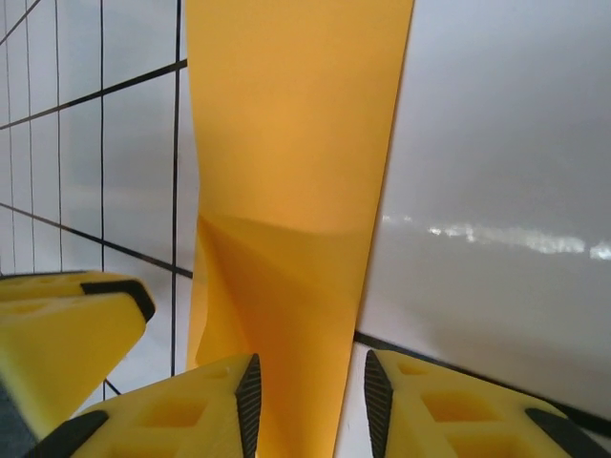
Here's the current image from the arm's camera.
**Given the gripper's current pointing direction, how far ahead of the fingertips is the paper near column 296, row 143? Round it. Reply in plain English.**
Ignoring sideways offset, the paper near column 296, row 143 is ahead of the fingertips along the approach axis by 6cm.

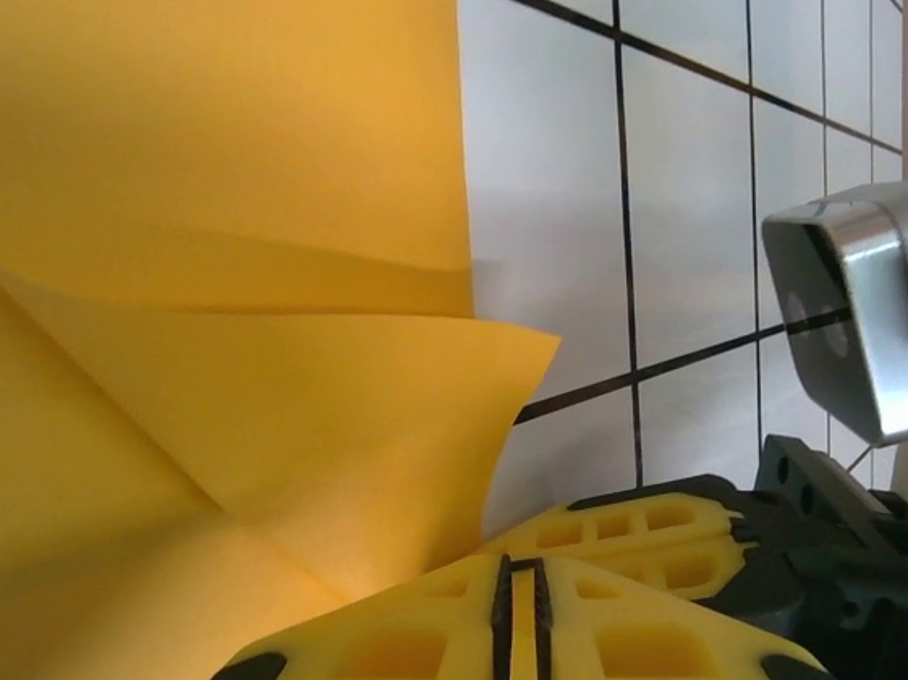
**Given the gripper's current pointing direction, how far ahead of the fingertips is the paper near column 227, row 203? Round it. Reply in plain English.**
Ignoring sideways offset, the paper near column 227, row 203 is ahead of the fingertips along the approach axis by 3cm.

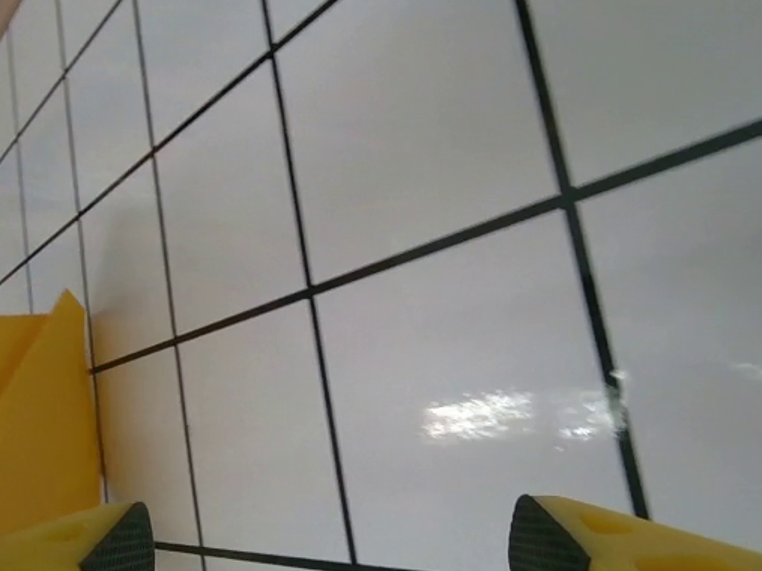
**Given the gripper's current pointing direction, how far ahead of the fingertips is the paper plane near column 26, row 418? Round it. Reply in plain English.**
Ignoring sideways offset, the paper plane near column 26, row 418 is ahead of the fingertips along the approach axis by 19cm.

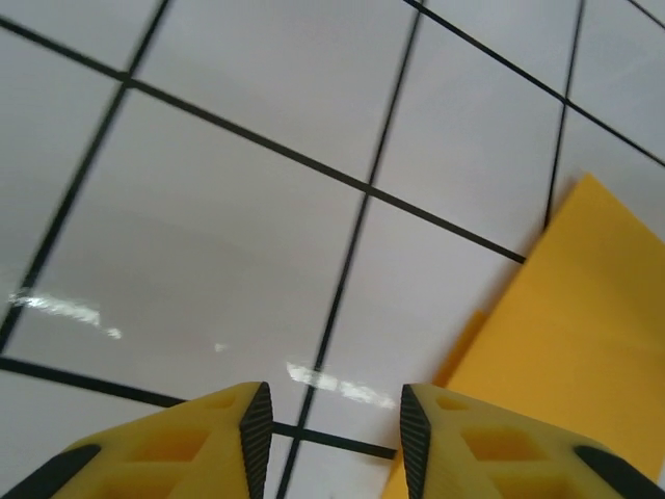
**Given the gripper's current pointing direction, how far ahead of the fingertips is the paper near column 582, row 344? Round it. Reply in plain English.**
Ignoring sideways offset, the paper near column 582, row 344 is ahead of the fingertips along the approach axis by 10cm.

